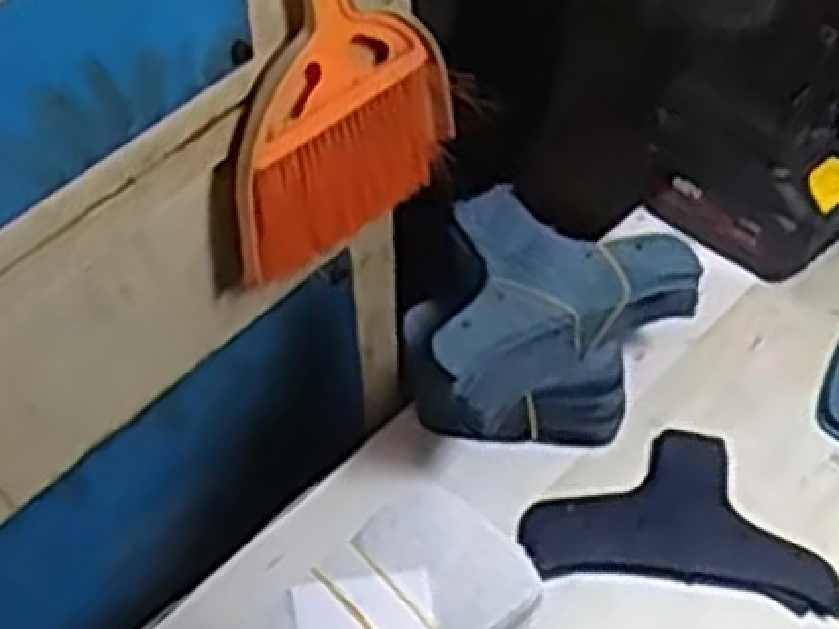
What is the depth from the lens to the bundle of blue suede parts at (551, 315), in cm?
68.1
